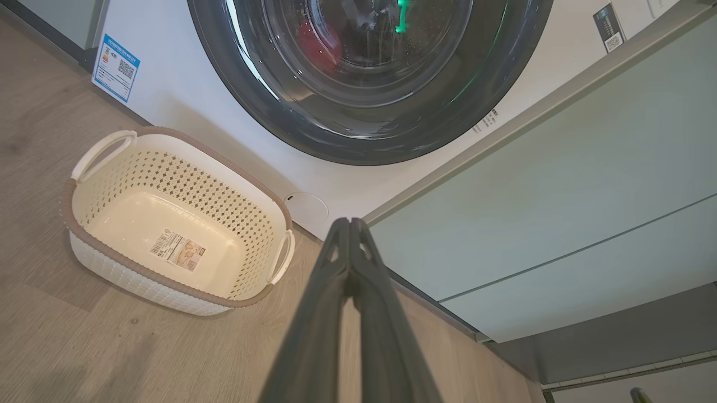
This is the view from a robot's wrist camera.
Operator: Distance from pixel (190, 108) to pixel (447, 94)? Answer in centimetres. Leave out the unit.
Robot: 46.8
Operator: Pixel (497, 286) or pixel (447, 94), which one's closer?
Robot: pixel (447, 94)
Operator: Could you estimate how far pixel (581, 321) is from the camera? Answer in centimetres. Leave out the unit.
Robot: 91.1
